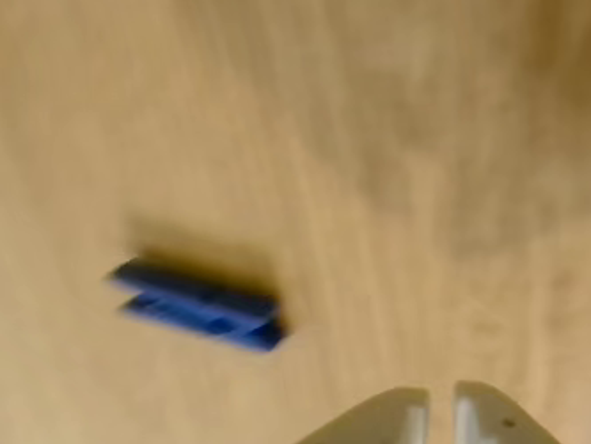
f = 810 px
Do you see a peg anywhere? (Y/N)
Y
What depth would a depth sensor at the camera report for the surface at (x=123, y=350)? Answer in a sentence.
It's roughly 203mm from the lens.
